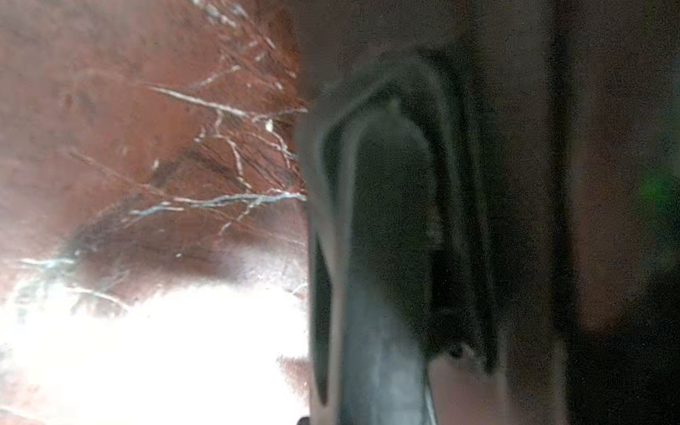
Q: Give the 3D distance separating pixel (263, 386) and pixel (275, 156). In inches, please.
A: 3.3 inches
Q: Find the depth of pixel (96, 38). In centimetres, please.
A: 8.7 centimetres
